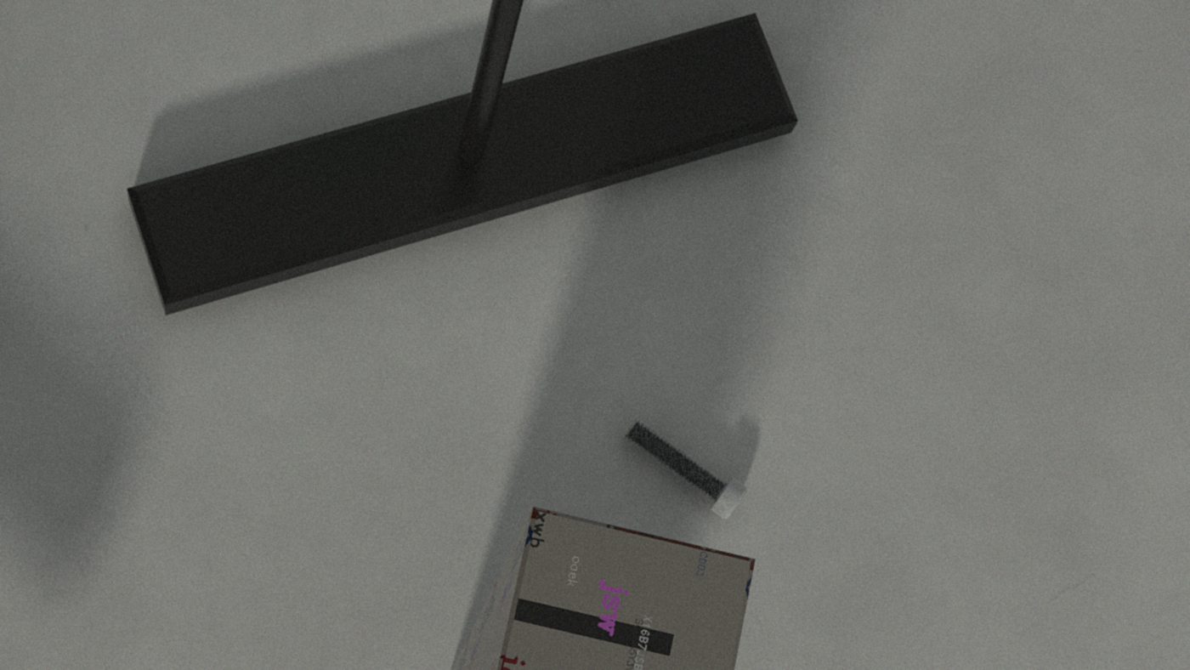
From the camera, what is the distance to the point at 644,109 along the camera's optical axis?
0.596 m

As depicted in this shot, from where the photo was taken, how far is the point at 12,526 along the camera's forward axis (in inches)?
21.98

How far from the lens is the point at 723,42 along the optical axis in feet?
1.983

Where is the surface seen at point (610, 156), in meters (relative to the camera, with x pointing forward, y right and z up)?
(0.592, 0.004, 0.043)

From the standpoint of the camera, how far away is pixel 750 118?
1.966 ft

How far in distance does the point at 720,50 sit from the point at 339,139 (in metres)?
0.096

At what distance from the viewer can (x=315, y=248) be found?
0.575 m

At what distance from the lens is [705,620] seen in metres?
0.395

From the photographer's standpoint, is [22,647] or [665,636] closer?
[665,636]

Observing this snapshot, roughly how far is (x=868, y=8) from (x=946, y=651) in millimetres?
165

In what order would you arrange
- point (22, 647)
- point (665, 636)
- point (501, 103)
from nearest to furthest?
point (665, 636)
point (22, 647)
point (501, 103)

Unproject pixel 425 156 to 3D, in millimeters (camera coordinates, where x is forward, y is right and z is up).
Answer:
(585, -40, 43)

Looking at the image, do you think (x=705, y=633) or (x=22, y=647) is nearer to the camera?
(x=705, y=633)

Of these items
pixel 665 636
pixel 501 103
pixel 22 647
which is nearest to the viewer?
pixel 665 636

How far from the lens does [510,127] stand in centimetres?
59.0

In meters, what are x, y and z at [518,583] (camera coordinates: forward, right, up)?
(0.393, -0.012, -0.040)

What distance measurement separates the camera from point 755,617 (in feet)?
1.889

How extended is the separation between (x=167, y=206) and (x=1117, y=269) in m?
0.234

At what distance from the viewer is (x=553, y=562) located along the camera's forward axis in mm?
394

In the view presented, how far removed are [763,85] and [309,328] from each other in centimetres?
12.6

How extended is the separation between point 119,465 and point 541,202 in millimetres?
118

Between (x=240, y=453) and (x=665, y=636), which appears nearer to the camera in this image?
(x=665, y=636)

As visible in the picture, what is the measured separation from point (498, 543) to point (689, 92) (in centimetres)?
12.0
